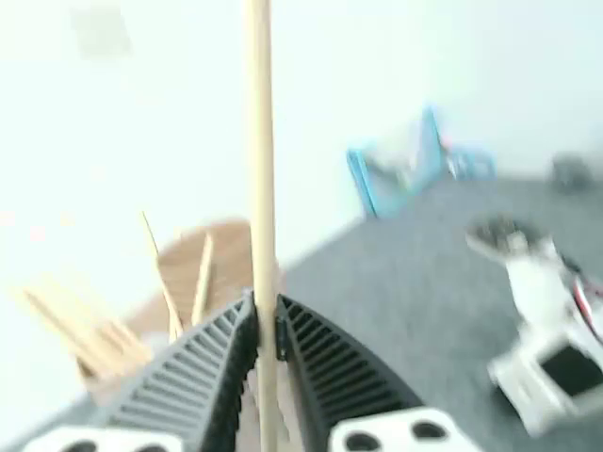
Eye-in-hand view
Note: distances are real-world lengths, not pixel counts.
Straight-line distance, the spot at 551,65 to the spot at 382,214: 339 millimeters.
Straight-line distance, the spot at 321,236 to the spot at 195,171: 247 millimeters.
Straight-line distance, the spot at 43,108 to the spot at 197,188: 187 millimeters.
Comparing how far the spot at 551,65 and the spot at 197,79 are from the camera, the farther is the spot at 551,65.
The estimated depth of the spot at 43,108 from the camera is 432 millimeters.
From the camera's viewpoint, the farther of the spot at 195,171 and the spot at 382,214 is the spot at 382,214.
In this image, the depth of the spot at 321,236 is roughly 701 millimeters.
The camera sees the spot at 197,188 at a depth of 550 millimeters.
